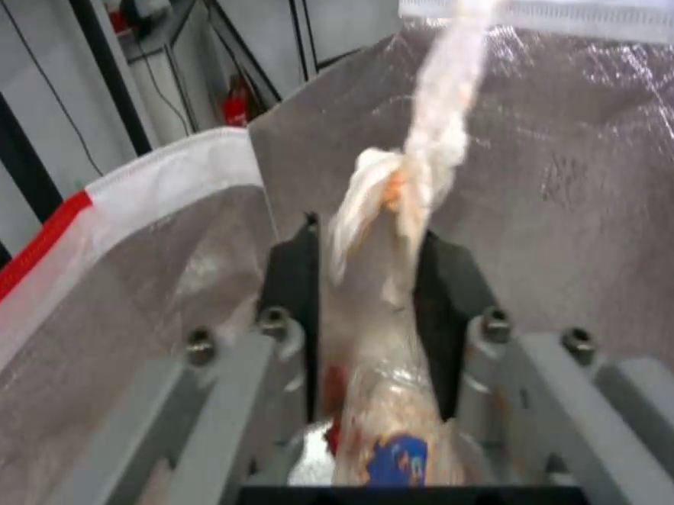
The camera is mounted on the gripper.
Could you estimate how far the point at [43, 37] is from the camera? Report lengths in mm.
about 970 millimeters
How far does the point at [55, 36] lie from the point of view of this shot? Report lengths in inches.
about 40.0 inches
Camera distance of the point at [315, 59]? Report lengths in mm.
about 2683 millimeters
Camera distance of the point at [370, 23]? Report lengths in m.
about 2.657 meters
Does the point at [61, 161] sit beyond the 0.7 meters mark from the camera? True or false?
true
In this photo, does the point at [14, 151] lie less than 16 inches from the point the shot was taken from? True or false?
false
